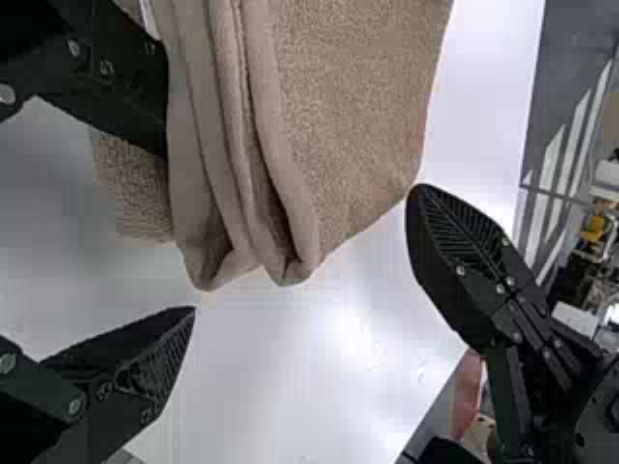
Q1. Which is further into the scene, the point at [529, 70] or the point at [589, 28]?
a) the point at [589, 28]
b) the point at [529, 70]
A1. a

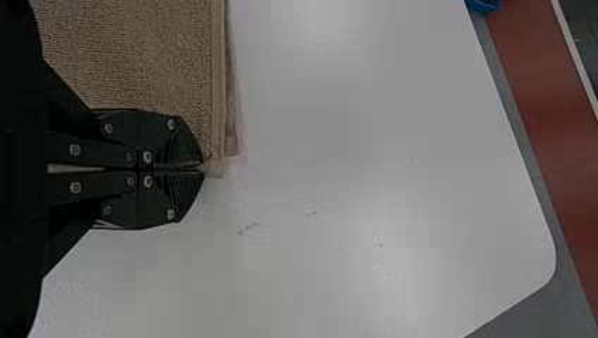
Q2. Which is further into the scene, the point at [476, 249] or the towel located at [133, 64]?
a) the point at [476, 249]
b) the towel located at [133, 64]
A2. a

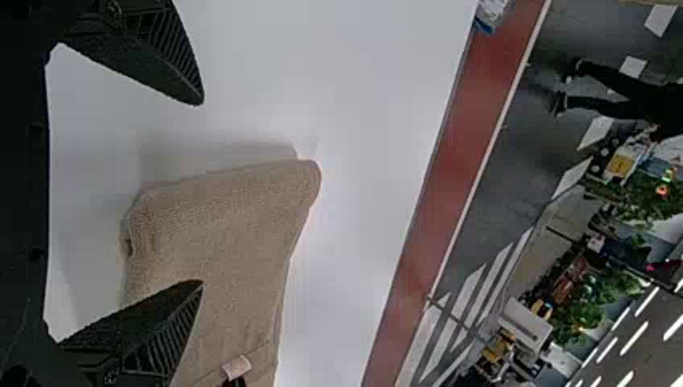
Q3. Which is further into the scene, the towel located at [234, 234] or the point at [622, 16]?
a) the point at [622, 16]
b) the towel located at [234, 234]
A3. a

